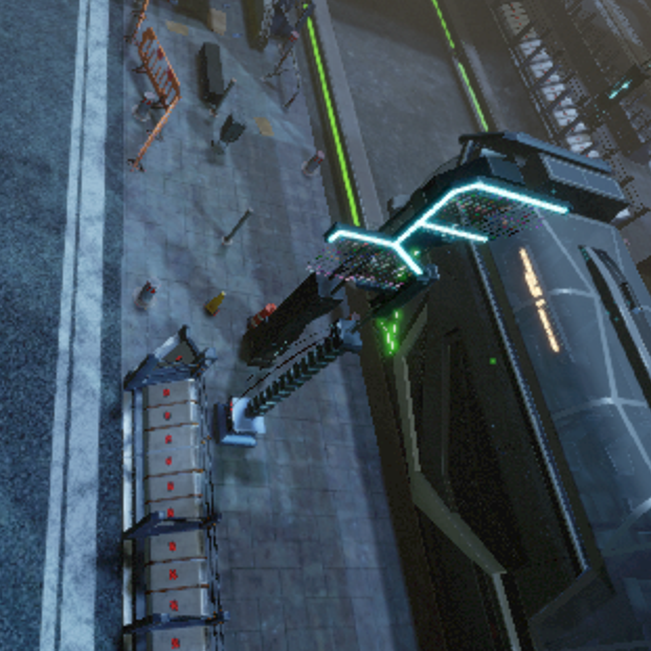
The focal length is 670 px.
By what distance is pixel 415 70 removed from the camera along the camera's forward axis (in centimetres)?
2363

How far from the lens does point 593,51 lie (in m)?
30.4

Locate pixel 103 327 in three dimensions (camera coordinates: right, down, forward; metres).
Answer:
(-3.81, 0.02, 10.98)

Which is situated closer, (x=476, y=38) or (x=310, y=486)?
(x=310, y=486)

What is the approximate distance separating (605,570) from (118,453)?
7.75 meters

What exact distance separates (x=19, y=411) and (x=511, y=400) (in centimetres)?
743

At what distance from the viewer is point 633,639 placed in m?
9.31

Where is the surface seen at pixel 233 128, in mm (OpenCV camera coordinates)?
(-2036, -4276, 14014)

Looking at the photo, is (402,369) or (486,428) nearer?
(486,428)

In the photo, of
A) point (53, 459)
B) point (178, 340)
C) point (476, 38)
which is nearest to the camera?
point (53, 459)

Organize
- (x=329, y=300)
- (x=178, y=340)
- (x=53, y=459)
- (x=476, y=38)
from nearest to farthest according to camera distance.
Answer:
(x=53, y=459) < (x=329, y=300) < (x=178, y=340) < (x=476, y=38)

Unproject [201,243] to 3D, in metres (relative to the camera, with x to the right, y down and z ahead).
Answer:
(-2.52, -1.66, 13.07)

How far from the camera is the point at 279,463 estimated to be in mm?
11742

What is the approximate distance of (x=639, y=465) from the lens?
1197 cm

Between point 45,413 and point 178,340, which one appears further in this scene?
point 178,340

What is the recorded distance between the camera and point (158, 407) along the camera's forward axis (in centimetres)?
1042

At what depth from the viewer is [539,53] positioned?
25.5 m

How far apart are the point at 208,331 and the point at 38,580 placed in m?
5.04

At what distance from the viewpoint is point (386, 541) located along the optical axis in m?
12.3

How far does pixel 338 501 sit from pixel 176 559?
349 centimetres

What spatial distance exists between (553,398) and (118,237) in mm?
7887

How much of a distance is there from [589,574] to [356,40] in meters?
18.3

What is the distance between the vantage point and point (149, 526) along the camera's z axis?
9.07m
